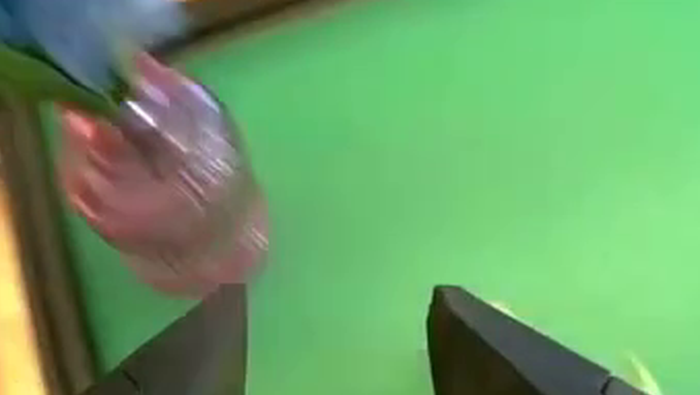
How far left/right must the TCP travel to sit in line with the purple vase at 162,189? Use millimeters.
left: 38 millimeters

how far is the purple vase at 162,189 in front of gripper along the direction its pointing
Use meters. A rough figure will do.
0.09 meters

